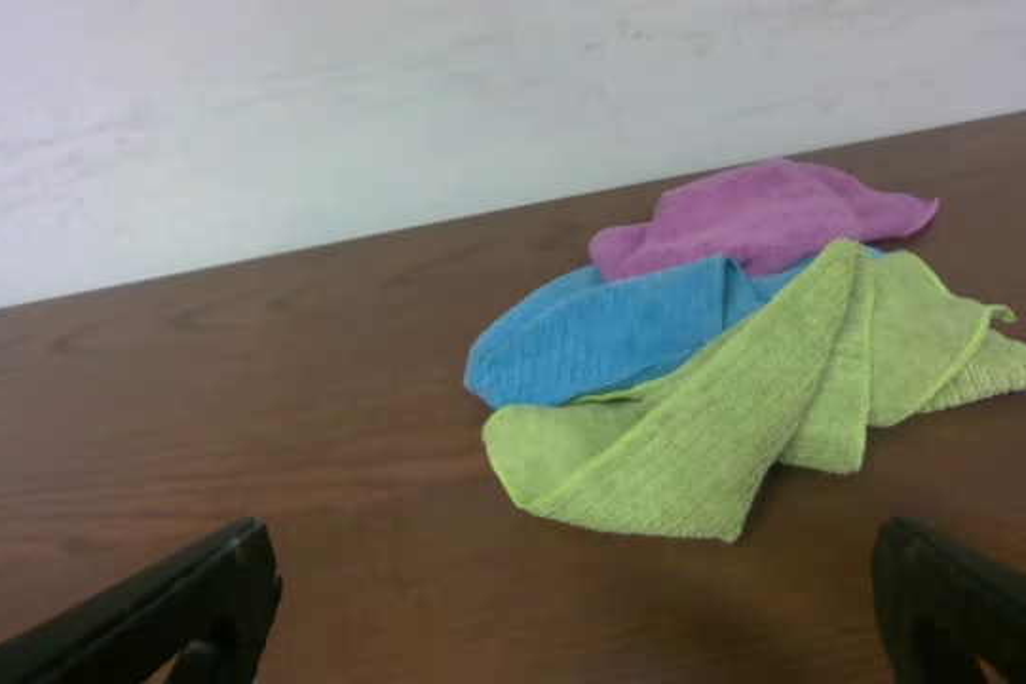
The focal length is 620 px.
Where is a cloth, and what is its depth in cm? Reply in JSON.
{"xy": [762, 211], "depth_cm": 43.1}
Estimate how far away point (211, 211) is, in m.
0.609
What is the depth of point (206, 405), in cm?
42.5
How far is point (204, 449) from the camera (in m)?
0.387
